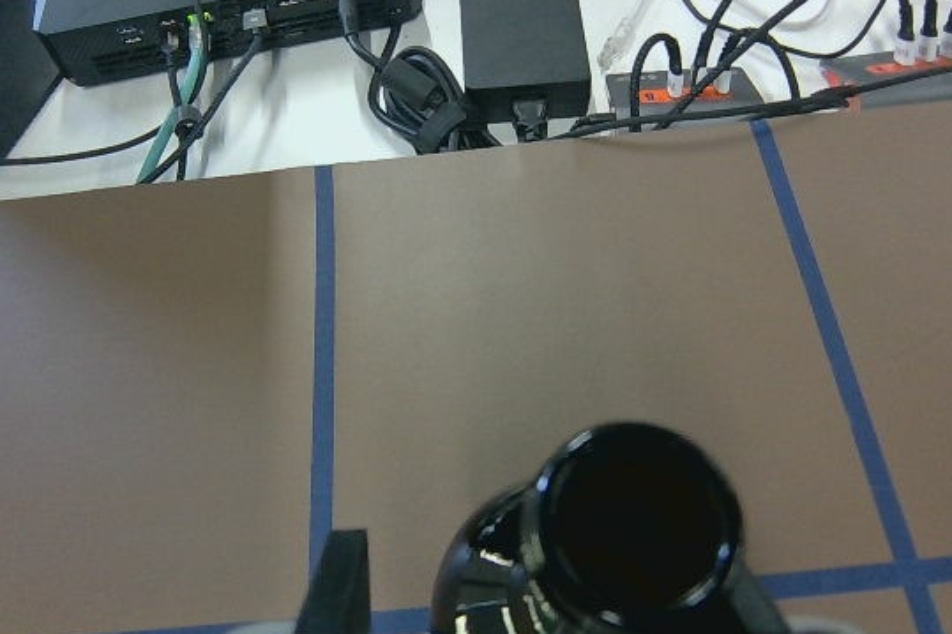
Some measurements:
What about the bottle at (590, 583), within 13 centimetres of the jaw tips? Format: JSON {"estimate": true}
